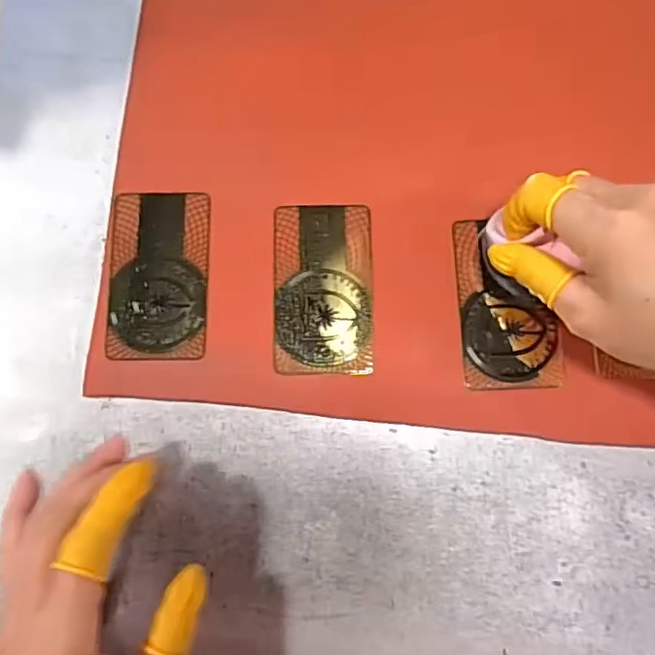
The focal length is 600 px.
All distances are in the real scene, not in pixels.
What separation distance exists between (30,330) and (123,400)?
0.196ft

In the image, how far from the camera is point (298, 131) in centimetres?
33.4

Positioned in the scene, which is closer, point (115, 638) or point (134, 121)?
point (115, 638)

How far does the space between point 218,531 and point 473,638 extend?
12.8cm

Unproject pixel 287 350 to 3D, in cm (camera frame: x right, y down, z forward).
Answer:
(-2.0, 1.1, 29.4)

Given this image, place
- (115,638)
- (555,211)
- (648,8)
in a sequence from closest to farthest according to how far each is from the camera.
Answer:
(555,211) → (115,638) → (648,8)

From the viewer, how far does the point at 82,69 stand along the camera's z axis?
336mm

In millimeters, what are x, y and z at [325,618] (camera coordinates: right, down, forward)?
(-1, 134, 279)

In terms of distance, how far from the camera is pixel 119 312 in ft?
0.975

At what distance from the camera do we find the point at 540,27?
1.214 ft

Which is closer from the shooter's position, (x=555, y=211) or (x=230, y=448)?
(x=555, y=211)

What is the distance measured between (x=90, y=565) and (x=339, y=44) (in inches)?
12.71

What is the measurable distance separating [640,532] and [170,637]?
21.8 cm

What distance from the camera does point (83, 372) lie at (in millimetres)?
300

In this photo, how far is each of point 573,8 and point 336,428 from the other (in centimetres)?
29.1

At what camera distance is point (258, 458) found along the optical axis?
0.961 feet

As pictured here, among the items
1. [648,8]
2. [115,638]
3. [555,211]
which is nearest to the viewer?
[555,211]

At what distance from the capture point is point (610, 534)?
0.940ft

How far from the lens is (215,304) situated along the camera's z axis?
0.977 feet

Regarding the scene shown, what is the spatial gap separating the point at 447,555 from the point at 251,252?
0.573 feet

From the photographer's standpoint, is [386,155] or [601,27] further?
[601,27]

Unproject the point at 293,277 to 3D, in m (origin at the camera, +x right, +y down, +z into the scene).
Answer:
(-0.017, -0.025, 0.301)

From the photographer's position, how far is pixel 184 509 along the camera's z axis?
0.943ft
